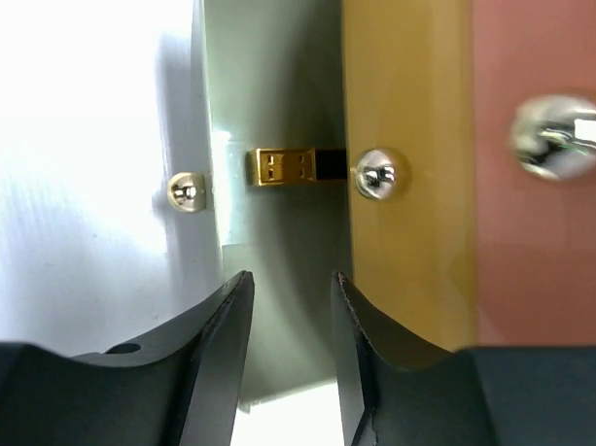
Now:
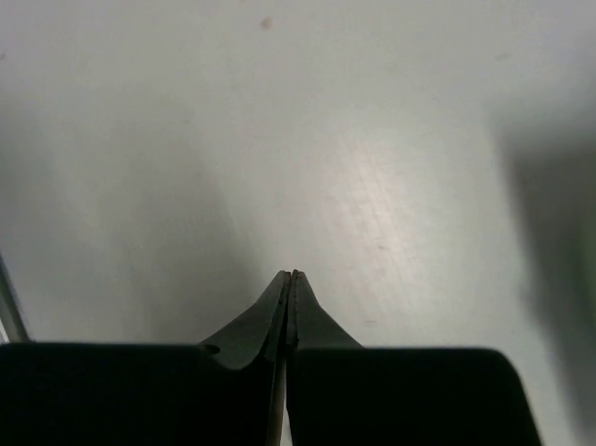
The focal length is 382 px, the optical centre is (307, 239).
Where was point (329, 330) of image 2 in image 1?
on the gripper
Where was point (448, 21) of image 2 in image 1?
out of view
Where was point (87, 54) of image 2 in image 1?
out of view
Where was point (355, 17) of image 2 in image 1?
out of view
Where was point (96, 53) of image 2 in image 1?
out of view
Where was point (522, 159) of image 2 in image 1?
[176, 56]
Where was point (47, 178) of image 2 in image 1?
out of view
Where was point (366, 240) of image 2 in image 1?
out of view
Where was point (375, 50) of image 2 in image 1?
out of view
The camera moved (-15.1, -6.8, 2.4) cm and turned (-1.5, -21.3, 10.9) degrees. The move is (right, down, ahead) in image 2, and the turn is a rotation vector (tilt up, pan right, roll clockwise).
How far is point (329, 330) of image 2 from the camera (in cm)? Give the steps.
Same point in image 1: it moves with the camera, so can't triangulate
Depth by eye ≈ 9.0 cm
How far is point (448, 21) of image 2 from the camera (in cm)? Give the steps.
Same point in image 1: out of view, so can't triangulate
Depth by eye ≈ 24.1 cm
